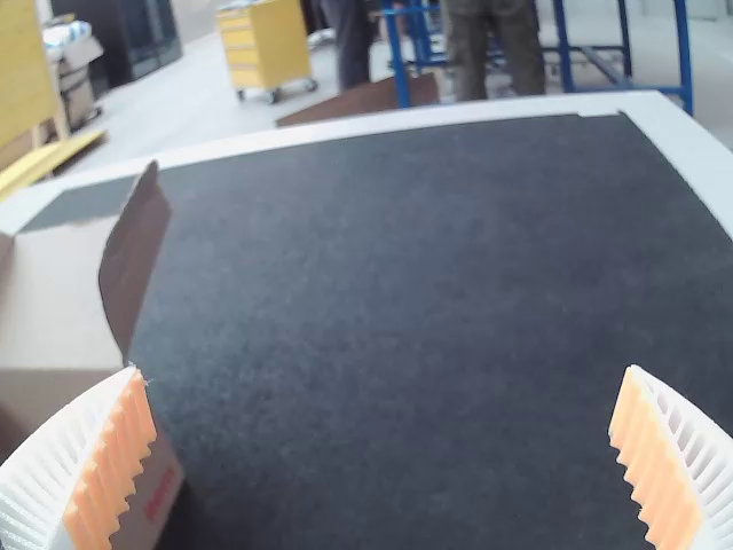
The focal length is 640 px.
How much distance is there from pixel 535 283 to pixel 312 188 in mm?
378

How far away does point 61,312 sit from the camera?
36.8cm

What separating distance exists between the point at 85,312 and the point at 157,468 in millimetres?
108

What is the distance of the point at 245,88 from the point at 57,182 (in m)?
4.64

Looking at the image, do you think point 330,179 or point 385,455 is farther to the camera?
point 330,179

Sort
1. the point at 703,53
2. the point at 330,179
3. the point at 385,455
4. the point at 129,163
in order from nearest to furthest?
the point at 385,455
the point at 330,179
the point at 129,163
the point at 703,53

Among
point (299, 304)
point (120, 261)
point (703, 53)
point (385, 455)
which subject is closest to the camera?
point (120, 261)

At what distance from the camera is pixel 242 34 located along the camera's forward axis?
5146mm

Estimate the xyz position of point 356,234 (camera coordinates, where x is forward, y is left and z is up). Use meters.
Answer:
(0.651, 0.019, 0.056)

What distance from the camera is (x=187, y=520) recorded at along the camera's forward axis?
0.34 meters

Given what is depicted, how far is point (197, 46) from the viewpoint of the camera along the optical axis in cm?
806.6

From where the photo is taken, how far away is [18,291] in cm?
39.0

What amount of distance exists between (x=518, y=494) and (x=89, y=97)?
7.40 metres

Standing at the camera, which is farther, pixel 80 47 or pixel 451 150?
pixel 80 47

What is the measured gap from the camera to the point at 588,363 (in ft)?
1.33

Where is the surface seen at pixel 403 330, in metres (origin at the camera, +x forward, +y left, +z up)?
(0.485, -0.022, -0.032)

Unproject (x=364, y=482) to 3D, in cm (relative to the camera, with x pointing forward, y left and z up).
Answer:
(35.2, 0.6, -11.3)

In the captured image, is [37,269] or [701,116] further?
[701,116]

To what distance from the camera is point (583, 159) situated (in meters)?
0.74

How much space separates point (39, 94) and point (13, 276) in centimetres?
585.2

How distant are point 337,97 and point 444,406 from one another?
3.13 metres

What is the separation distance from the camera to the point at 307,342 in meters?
0.49

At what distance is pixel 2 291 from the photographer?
1.298ft
